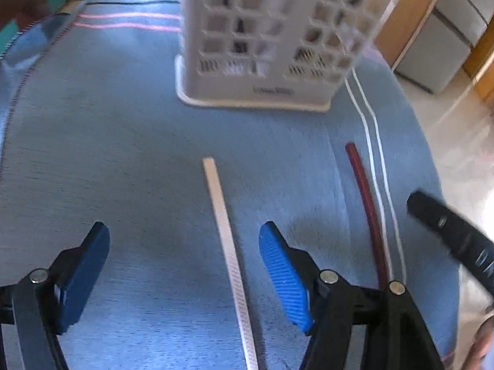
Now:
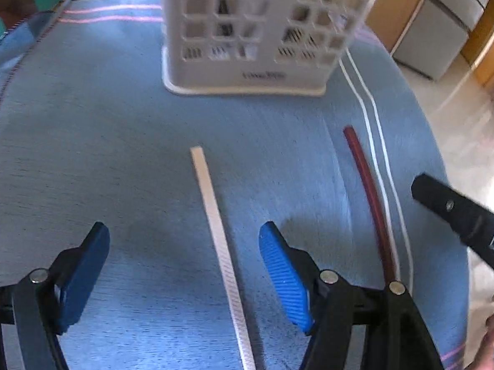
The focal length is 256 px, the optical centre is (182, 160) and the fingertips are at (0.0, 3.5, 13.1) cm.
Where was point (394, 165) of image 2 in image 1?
[392, 180]
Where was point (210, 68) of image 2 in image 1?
[223, 82]
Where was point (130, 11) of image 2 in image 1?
[144, 19]
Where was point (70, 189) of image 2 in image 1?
[85, 193]
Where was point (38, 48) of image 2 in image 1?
[53, 51]
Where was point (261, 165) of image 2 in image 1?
[268, 177]
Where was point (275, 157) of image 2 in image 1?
[282, 170]
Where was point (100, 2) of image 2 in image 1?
[115, 8]
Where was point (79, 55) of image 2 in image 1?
[93, 60]
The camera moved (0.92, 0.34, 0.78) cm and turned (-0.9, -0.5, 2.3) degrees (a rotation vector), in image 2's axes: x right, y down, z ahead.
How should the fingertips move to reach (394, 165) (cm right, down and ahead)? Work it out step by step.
Same point in image 1: (392, 180)
Lens distortion: too large to triangulate
Estimated depth ≈ 14.7 cm
Right of the camera ≈ 16.4 cm
Down from the camera ≈ 0.4 cm
Offset = (right, down, depth) - fingertips = (16.4, 0.4, 14.7) - (0.0, 3.5, 13.1) = (16.4, -3.1, 1.6) cm
If I closed now, would that point be between the fingertips? no
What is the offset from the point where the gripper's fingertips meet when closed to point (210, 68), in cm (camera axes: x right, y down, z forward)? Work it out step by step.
Same point in image 1: (223, 82)
Lens distortion: small
Corrected for the turn = (223, 82) rotated by (0.9, 0.5, -2.3) degrees = (222, 76)
Shift in x = 222 - 210 = 12 px
Pixels from centre = 222 - 182 = 40 px
Depth = (focal length × move right - pixels from centre × move ahead) / shift = (256 × 0.92 - 40 × 0.78) / 12 = (235.52 - 31.2) / 12 = 204.32 / 12 = 17.0 cm
Right of the camera ≈ 2.0 cm
Down from the camera ≈ -6.5 cm
Offset = (right, down, depth) - fingertips = (2.0, -6.5, 17.0) - (0.0, 3.5, 13.1) = (2.0, -10.0, 3.9) cm
If I closed now, would that point be between the fingertips? no
